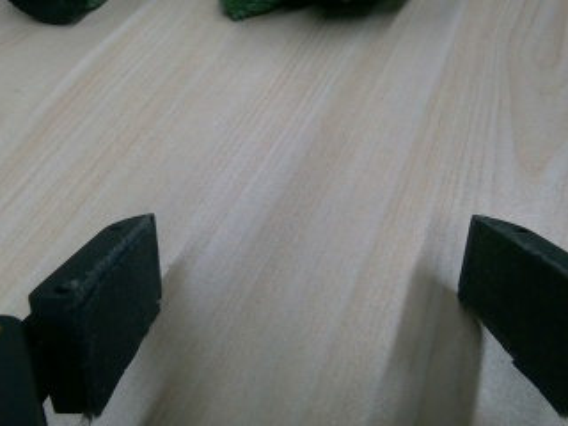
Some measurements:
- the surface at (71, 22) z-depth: 0.153 m.
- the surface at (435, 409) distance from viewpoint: 0.089 m.
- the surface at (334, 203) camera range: 0.115 m.
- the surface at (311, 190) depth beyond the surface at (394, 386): 0.026 m.
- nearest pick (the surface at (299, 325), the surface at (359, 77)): The surface at (299, 325).
